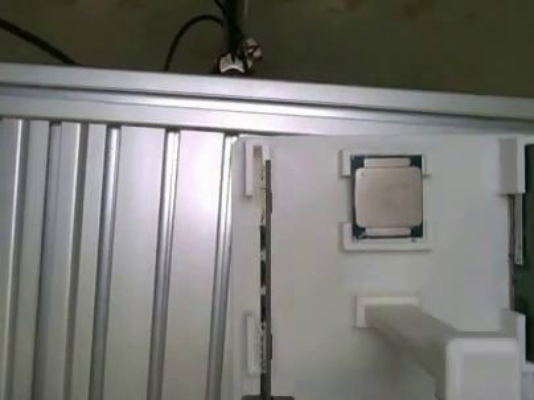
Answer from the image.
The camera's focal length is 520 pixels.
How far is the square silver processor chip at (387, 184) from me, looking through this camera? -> 0.321 m.
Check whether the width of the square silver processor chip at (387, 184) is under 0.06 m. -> Yes.
